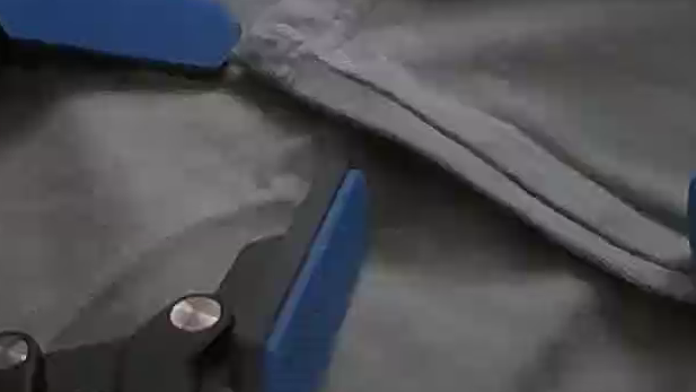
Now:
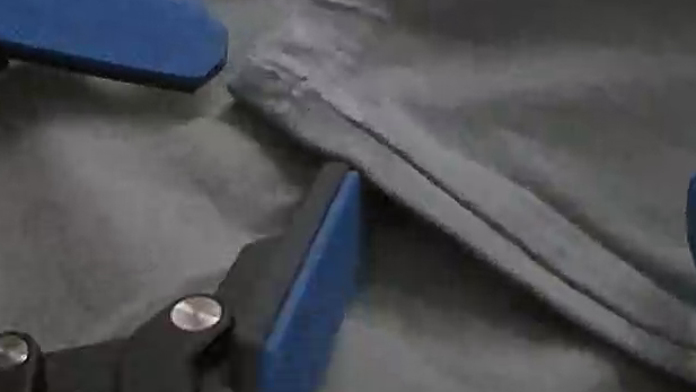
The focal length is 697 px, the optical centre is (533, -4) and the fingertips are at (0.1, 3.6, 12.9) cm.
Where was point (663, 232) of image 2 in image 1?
[639, 162]
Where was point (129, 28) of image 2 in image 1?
[152, 25]
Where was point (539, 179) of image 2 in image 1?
[522, 117]
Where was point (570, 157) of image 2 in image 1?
[549, 96]
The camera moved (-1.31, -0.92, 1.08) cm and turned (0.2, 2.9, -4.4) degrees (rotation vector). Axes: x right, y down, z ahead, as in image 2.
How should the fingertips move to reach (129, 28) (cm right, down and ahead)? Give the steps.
In image 1: (152, 25)
Lens distortion: too large to triangulate
Depth ~ 11.5 cm
Right of the camera ~ -7.6 cm
Down from the camera ~ 0.6 cm
From the fingertips = (right, down, depth) - fingertips = (-7.6, 0.6, 11.5) - (0.1, 3.6, 12.9) = (-7.7, -3.0, -1.4) cm
Between the fingers? no
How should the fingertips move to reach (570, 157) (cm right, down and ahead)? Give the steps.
In image 1: (549, 96)
Lens distortion: small
With the camera's turn undone = (549, 96) rotated by (-0.2, -2.9, 4.4) degrees = (506, 98)
Shift in x = 506 - 570 = -64 px
Pixels from centre = 506 - 533 = -27 px
Depth = (focal length * move right - pixels from centre * move ahead) / shift = (697 * (-1.31) - (-27) * 1.08) / (-64) = (-913.07 - (-29.16)) / (-64) = -883.91 / (-64) = 13.8 cm
Right of the camera = (x - centre x) * depth / focal length = (570 - 533) * 13.8 / 697 = 0.7 cm
Down from the camera = (y - centre y) * depth / focal length = (157 - (-4)) * 13.8 / 697 = 3.2 cm
From the fingertips = (right, down, depth) - fingertips = (0.7, 3.2, 13.8) - (0.1, 3.6, 12.9) = (0.6, -0.4, 0.9) cm
Between the fingers? maybe
